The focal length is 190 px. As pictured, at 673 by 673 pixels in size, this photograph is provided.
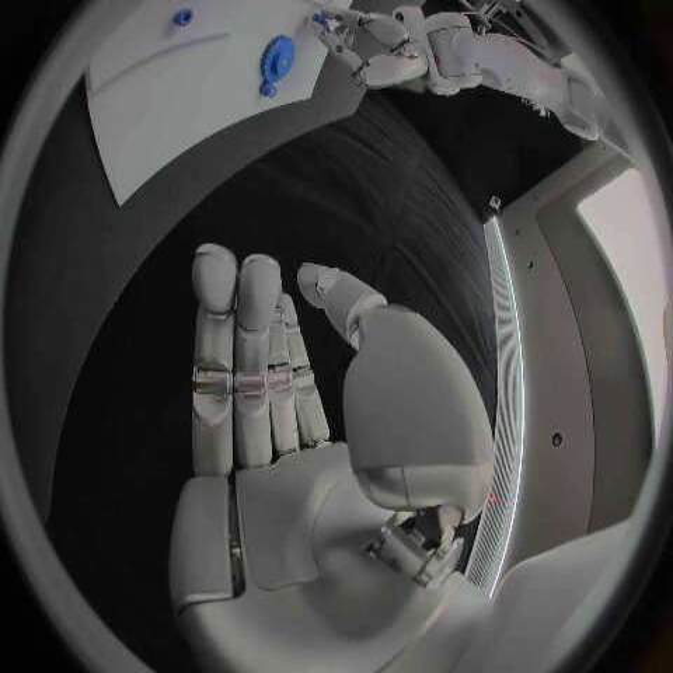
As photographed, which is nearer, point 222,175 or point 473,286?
point 222,175

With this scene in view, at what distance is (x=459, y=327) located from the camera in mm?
1103

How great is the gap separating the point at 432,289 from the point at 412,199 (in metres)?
0.587

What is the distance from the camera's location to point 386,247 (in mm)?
886

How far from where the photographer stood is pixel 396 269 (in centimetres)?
88.7

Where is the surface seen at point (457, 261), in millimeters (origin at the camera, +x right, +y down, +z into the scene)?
(1055, -493, 1305)

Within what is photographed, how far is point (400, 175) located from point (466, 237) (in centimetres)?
99.2

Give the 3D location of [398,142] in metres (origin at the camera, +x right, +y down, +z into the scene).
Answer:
(0.654, -1.485, 1.366)

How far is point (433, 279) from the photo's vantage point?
1051 mm

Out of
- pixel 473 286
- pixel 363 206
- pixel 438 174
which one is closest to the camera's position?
pixel 363 206

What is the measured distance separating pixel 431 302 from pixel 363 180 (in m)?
0.687

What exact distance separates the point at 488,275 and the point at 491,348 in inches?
33.98

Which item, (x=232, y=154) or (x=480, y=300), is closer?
(x=232, y=154)

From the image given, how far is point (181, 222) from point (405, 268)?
965mm

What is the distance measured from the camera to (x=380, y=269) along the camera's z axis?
32.62 inches

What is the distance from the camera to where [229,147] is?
213mm

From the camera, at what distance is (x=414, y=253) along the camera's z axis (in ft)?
3.288

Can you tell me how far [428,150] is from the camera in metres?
1.768

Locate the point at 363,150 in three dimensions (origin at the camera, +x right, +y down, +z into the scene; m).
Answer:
(0.225, -1.003, 1.026)

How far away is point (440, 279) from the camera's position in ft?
3.600

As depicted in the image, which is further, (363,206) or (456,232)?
(456,232)

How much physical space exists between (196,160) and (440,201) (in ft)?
6.429

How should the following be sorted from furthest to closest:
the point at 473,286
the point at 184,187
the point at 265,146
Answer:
1. the point at 473,286
2. the point at 265,146
3. the point at 184,187
